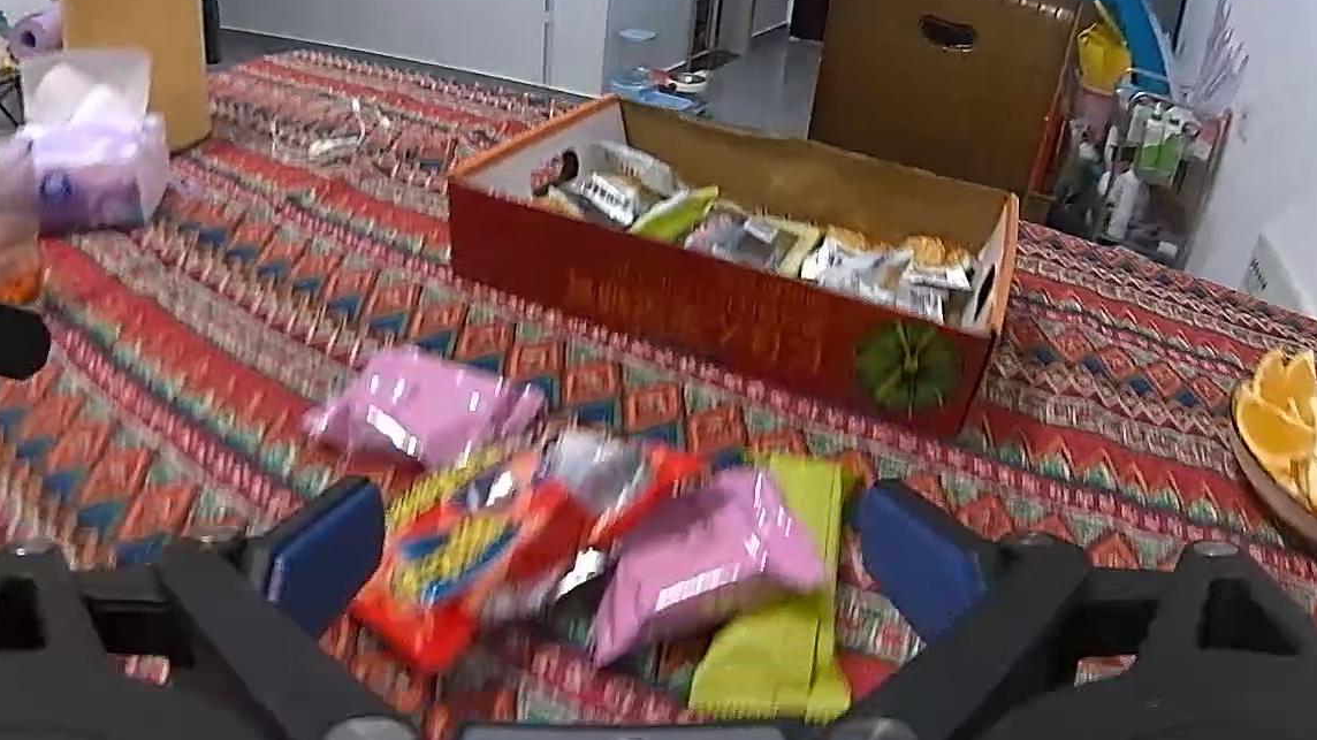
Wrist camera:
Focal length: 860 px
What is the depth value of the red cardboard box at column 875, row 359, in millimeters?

Approximately 426 millimeters

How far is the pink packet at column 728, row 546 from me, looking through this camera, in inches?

Approximately 12.0 inches

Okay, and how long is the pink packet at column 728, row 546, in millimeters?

Approximately 76 millimeters

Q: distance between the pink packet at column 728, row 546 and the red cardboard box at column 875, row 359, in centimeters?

Approximately 16.1 centimeters

